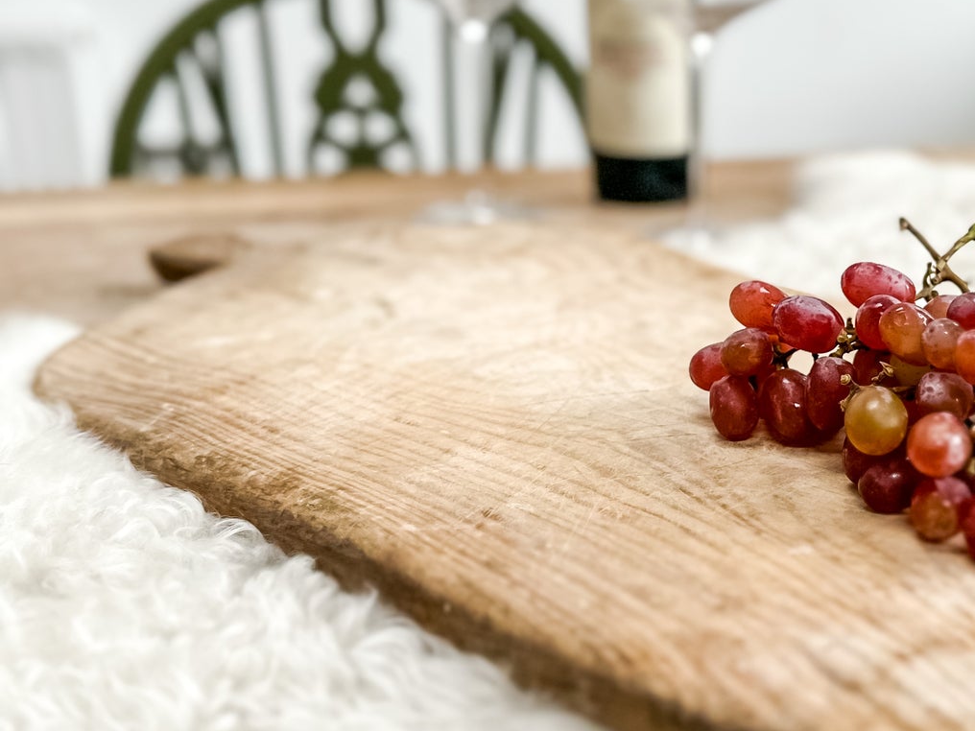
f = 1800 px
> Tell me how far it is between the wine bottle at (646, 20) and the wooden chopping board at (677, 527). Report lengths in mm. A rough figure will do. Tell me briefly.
It comes to 490 millimeters.
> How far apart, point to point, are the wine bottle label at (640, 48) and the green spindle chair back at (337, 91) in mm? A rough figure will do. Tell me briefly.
About 468 millimeters apart.
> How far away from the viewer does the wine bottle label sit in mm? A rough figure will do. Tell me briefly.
Somewhere near 1051 millimeters.
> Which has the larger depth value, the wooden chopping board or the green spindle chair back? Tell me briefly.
The green spindle chair back is farther.
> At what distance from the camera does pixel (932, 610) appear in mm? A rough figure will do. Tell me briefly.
582 millimeters.
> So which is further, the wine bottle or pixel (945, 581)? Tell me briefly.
I'd go with the wine bottle.
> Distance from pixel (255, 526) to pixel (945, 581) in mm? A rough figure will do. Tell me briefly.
Estimated: 253 millimeters.
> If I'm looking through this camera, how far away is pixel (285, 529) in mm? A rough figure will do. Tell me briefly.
It's about 648 millimeters away.
